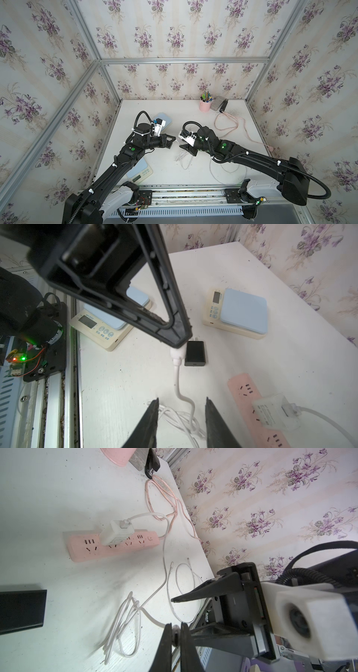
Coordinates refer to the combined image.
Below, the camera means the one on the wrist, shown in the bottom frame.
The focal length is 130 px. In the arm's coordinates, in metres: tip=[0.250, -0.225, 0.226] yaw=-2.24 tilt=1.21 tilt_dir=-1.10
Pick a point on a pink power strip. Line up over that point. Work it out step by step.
Pink power strip: at (116, 547)
Where the gripper would land: (85, 635)
Offset right in the image ≈ 0.000 m
Offset up in the image ≈ 0.161 m
Image right, in the arm's axes = (cos(yaw), sin(yaw)) = (cos(-2.24), sin(-2.24)) = (-0.620, -0.784)
Image up, in the arm's axes = (-sin(yaw), cos(yaw)) = (0.784, -0.620)
Move = offset right × image right + offset up × image up = 0.000 × (-0.620, -0.784) + 0.161 × (0.784, -0.620) = (0.126, -0.100) m
Goal = tip + move = (0.250, -0.225) + (0.126, -0.100) = (0.376, -0.325) m
Length of the move = √(0.126² + (-0.100)²) = 0.161 m
Lined up before moving (within 0.02 m)? 0.161 ≥ 0.02, so no
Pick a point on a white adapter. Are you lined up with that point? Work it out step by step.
White adapter: at (116, 532)
Where the gripper would land: (85, 635)
Offset right in the image ≈ -0.024 m (measured parallel to the ground, though from here the point appears right of the landing spot)
Offset up in the image ≈ 0.150 m
Image right, in the arm's axes = (cos(yaw), sin(yaw)) = (cos(-2.24), sin(-2.24)) = (-0.620, -0.784)
Image up, in the arm's axes = (-sin(yaw), cos(yaw)) = (0.784, -0.620)
Move = offset right × image right + offset up × image up = -0.024 × (-0.620, -0.784) + 0.150 × (0.784, -0.620) = (0.132, -0.074) m
Goal = tip + move = (0.250, -0.225) + (0.132, -0.074) = (0.382, -0.299) m
Length of the move = √(0.132² + (-0.074)²) = 0.151 m
Lined up (within 0.02 m)? 0.151 ≥ 0.02, so no
